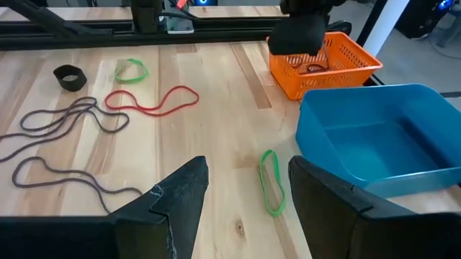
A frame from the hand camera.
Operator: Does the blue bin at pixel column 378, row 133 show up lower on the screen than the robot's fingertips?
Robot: No.
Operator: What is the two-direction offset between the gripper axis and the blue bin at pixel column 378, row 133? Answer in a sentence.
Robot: Aligning the claw with the blue bin at pixel column 378, row 133 in the tool frame takes 0.201 meters to the right and 0.068 meters down.
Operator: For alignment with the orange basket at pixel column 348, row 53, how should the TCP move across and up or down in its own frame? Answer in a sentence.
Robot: To center the orange basket at pixel column 348, row 53 on the tool axis, the gripper moves 0.195 meters to the right and 0.034 meters up.
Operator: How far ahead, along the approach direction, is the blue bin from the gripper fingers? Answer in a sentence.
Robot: Along the gripper's pointing direction, the blue bin lies ahead of the fingertips by 0.212 meters.
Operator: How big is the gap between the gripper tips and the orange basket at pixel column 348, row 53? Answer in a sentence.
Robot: The separation between the fingertips and the orange basket measures 0.383 meters.
